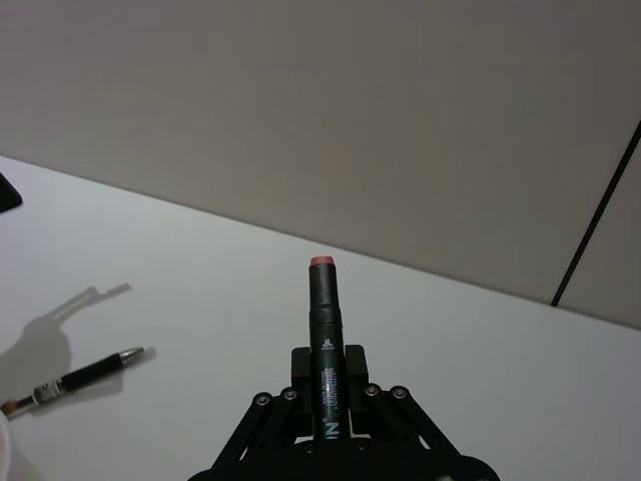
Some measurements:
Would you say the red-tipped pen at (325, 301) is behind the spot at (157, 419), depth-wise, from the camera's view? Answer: nope
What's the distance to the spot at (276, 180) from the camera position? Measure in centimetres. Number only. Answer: 37.5
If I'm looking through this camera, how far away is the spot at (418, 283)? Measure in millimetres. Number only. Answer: 345
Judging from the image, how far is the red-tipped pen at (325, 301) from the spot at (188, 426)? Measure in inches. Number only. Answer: 6.7
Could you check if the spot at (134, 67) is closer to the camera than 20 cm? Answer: nope
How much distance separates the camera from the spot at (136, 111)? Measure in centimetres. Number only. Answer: 40.4
